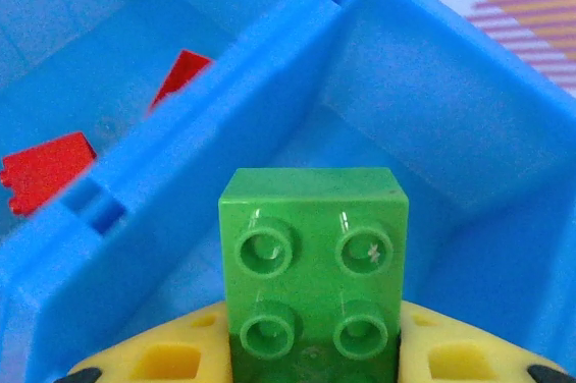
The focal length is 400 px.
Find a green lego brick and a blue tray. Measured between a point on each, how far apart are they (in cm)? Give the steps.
Green lego brick: at (314, 238), depth ~ 6.7 cm
Blue tray: at (344, 68), depth ~ 24.6 cm
Offset across the image ~ 7.9 cm
Depth offset = 24.6 - 6.7 = 17.9 cm
Straight-line distance = sqrt(offset across the image**2 + depth offset**2) = sqrt(7.9**2 + 17.9**2) = 19.6 cm
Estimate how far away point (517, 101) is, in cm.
19.3
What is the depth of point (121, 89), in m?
0.26
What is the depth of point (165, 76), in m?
0.27
